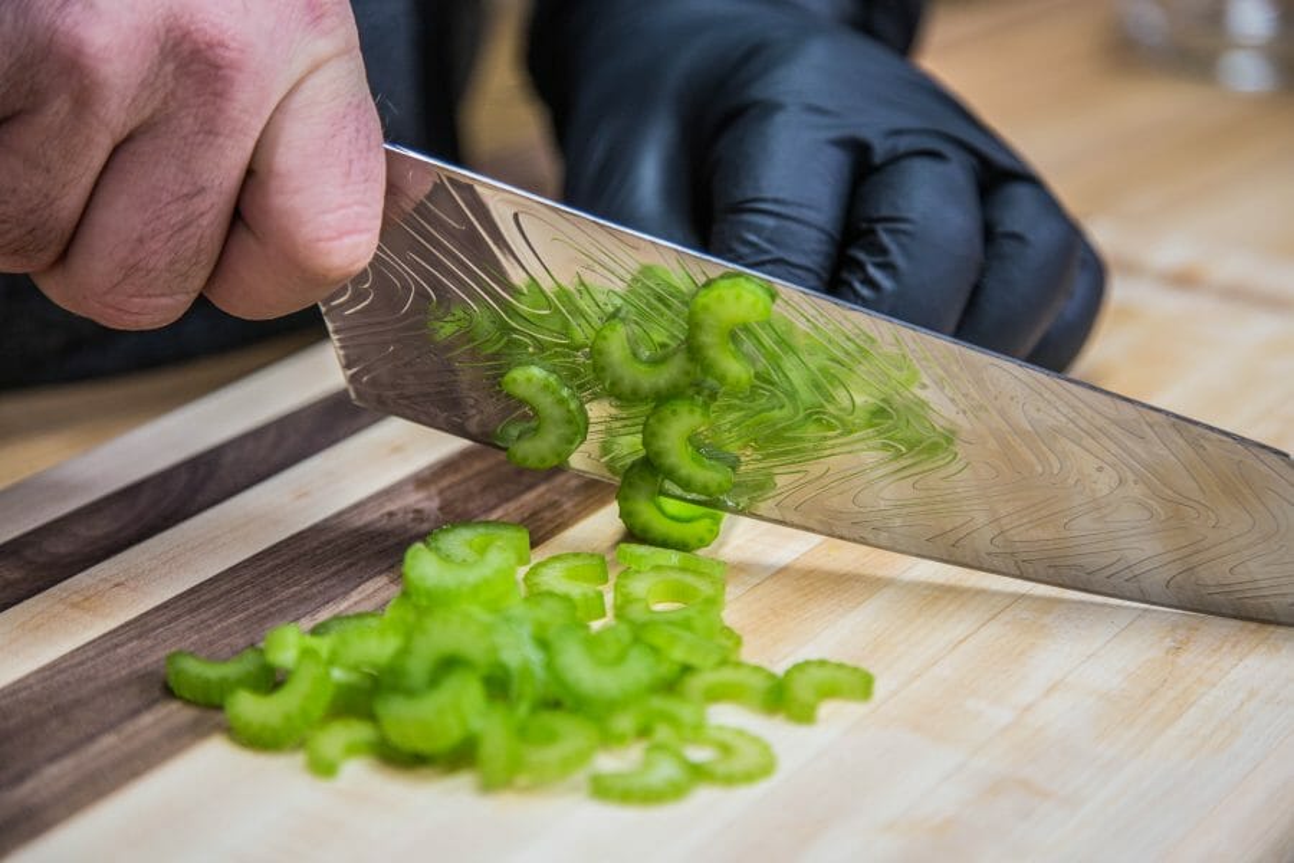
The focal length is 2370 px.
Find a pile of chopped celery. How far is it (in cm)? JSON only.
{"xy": [518, 672], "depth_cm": 49.7}
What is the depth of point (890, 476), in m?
0.56
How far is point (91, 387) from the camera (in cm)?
72.1
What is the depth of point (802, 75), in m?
0.66
